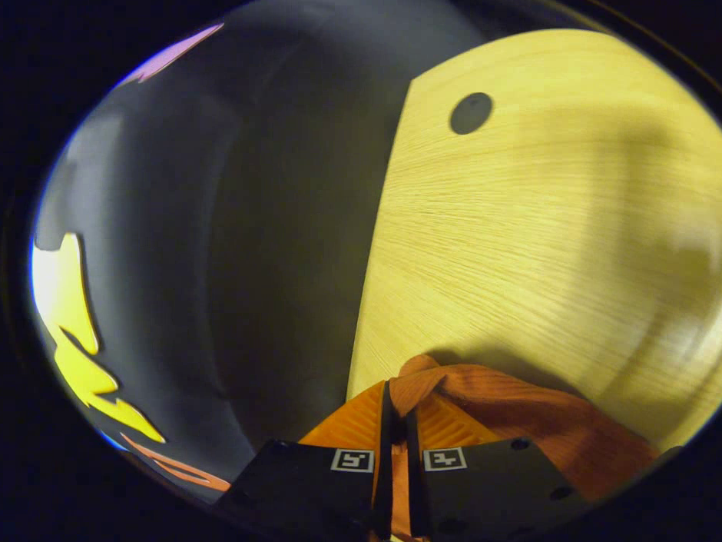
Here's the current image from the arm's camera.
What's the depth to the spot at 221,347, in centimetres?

23.3

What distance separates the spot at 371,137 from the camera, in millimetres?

270

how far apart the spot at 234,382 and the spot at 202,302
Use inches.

4.6

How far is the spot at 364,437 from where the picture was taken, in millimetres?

77

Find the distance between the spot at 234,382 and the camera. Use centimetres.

24.4

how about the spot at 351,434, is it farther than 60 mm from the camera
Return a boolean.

True

